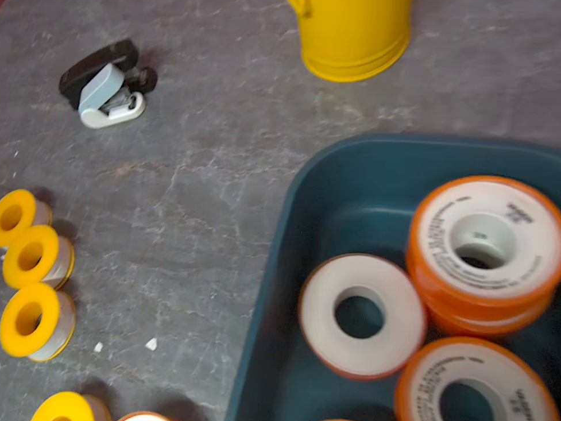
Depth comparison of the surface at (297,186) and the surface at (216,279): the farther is the surface at (216,279).
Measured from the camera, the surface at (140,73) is 16.0 in away.
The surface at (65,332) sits 11.4 in from the camera.
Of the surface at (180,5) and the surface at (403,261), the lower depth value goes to the surface at (403,261).
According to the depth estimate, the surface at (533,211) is 9.0 in from the camera.
